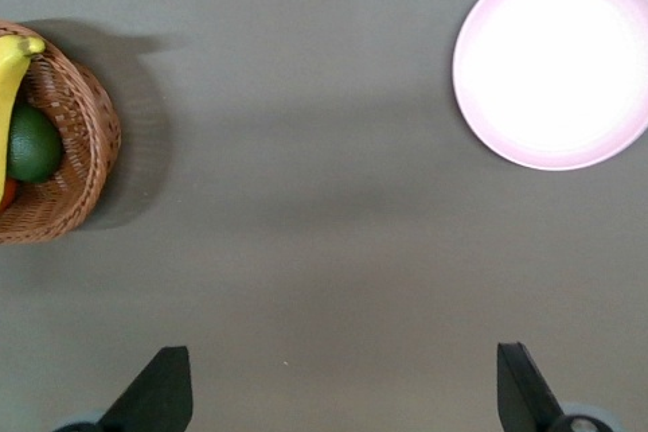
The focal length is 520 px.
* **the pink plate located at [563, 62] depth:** 50 centimeters
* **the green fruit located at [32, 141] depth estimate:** 55 centimeters
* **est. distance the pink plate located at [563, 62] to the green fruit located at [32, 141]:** 56 centimeters
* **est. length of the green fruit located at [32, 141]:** 8 centimeters
